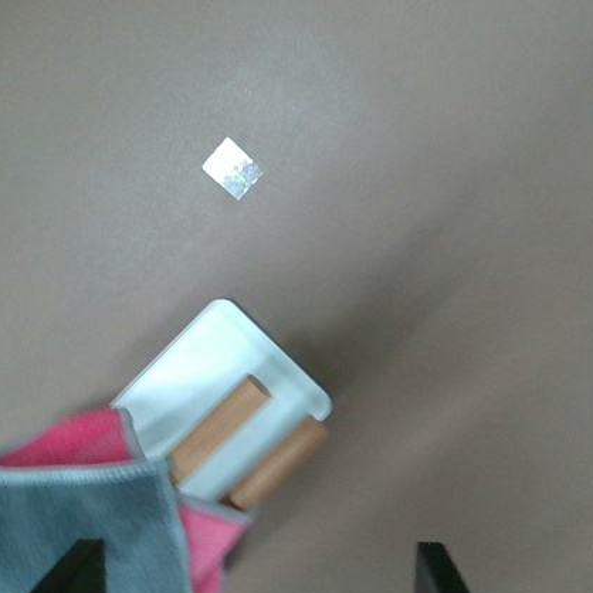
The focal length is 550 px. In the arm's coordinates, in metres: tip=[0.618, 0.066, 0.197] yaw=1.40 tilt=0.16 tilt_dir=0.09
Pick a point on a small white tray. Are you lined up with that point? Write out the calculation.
Small white tray: at (222, 348)
Where the gripper would land: (267, 368)
Offset right in the picture ≈ -0.030 m
Offset up in the picture ≈ 0.014 m
Picture right, in the arm's axes = (cos(yaw), sin(yaw)) = (cos(1.40), sin(1.40)) = (0.170, 0.985)
Picture up, in the arm's axes = (-sin(yaw), cos(yaw)) = (-0.985, 0.170)
Move = offset right × picture right + offset up × picture up = -0.030 × (0.170, 0.985) + 0.014 × (-0.985, 0.170) = (-0.019, -0.027) m
Goal = tip + move = (0.618, 0.066) + (-0.019, -0.027) = (0.599, 0.039) m
Distance to move = √((-0.019)² + (-0.027)²) = 0.033 m
Lined up (within 0.02 m)? 0.033 ≥ 0.02, so no
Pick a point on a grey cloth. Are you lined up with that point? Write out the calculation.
Grey cloth: at (23, 517)
Where the gripper would land: (267, 368)
Offset right in the picture ≈ -0.111 m
Offset up in the picture ≈ -0.032 m
Picture right, in the arm's axes = (cos(yaw), sin(yaw)) = (cos(1.40), sin(1.40)) = (0.170, 0.985)
Picture up, in the arm's axes = (-sin(yaw), cos(yaw)) = (-0.985, 0.170)
Move = offset right × picture right + offset up × picture up = -0.111 × (0.170, 0.985) + (-0.032) × (-0.985, 0.170) = (0.013, -0.115) m
Goal = tip + move = (0.618, 0.066) + (0.013, -0.115) = (0.631, -0.049) m
Distance to move = √(0.013² + (-0.115)²) = 0.116 m
Lined up (within 0.02 m)? 0.116 ≥ 0.02, so no
